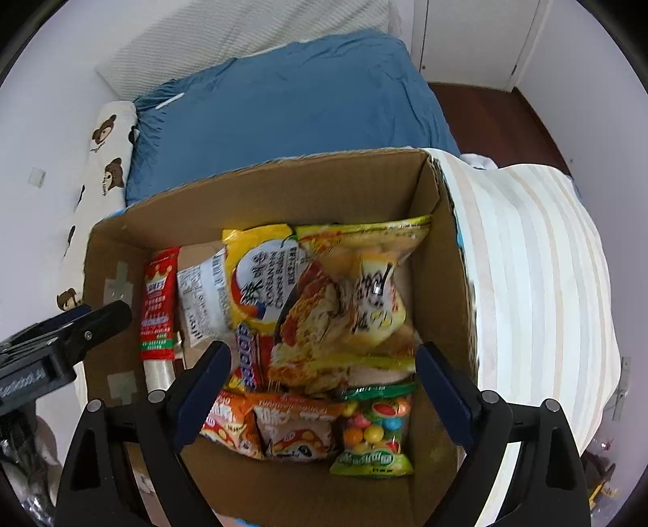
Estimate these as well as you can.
- Which is nearer to us in this shot, the cream striped blanket @ <527, 264> or point <448, 240>? Answer in a sentence.
- It's point <448, 240>.
- I want to know how far point <293, 364> is from the camera. Tell me briefly.
- Approximately 18.9cm.
- Find the depth of point <246, 213>. Tell me briefly.
- 19.9cm or so.
- Is the candy bag @ <377, 430> further back in the scene than point <174, 335>?
- No
